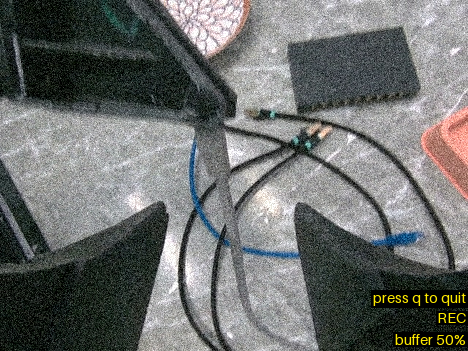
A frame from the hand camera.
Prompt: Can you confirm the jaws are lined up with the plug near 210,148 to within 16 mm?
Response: No

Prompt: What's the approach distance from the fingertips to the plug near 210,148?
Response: 16 mm

